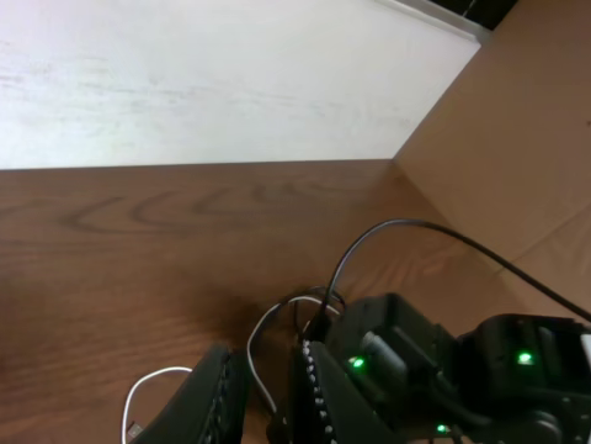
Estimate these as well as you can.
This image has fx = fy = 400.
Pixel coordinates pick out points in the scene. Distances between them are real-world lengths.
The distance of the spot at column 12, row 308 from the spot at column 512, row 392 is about 470 millimetres.
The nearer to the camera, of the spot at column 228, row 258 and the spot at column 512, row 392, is the spot at column 512, row 392.
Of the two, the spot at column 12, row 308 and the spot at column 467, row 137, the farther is the spot at column 467, row 137.
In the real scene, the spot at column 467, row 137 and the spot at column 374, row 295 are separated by 527 millimetres, point to point.
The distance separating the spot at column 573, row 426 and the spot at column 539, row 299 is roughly 801 millimetres.
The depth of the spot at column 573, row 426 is 252 millimetres.
